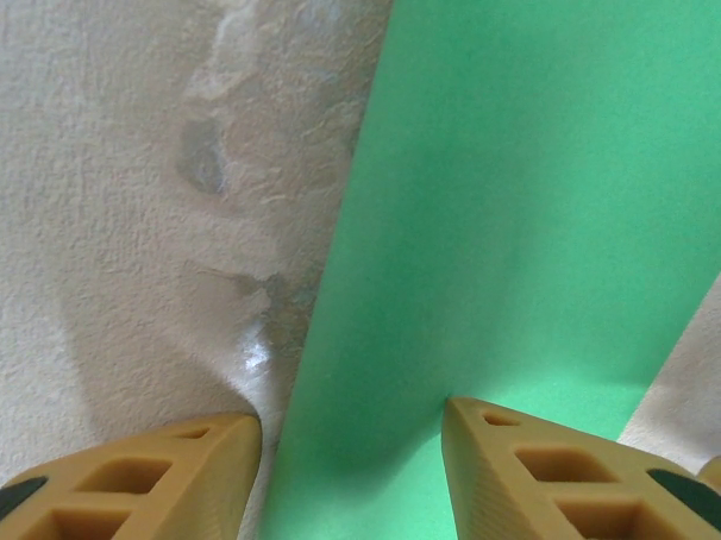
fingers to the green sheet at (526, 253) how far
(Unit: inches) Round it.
2
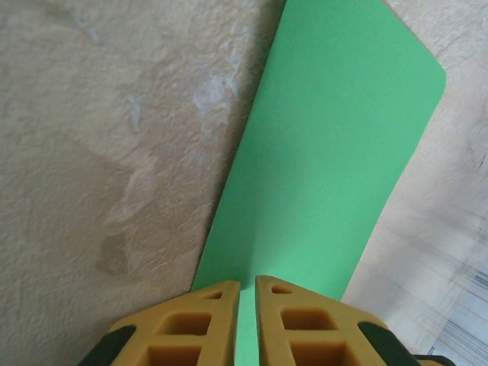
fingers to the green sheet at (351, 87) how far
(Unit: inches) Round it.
3
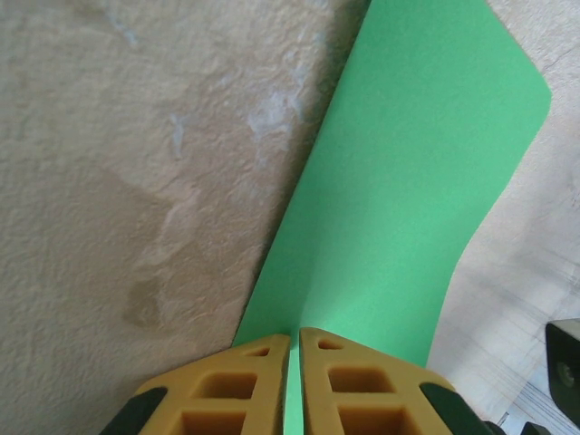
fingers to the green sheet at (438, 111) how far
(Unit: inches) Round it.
3
